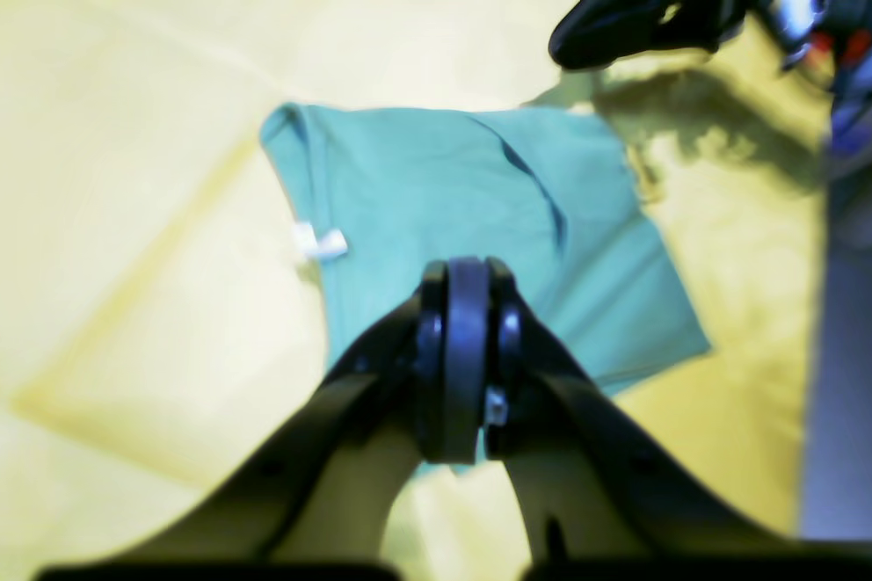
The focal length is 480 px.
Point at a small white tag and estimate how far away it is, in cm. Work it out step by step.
Position in the image: (322, 249)
Edges: (295, 237), (347, 249)
Apparent span = √((347 - 295)² + (249 - 237)²) = 53 px
Physical span ≈ 2.8 cm
Distance = focal length · physical span / apparent span = 480 · 2.8 / 53 = 25.4 cm
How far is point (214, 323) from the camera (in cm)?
22.5
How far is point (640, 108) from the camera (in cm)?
39.0
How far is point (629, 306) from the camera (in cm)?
30.4
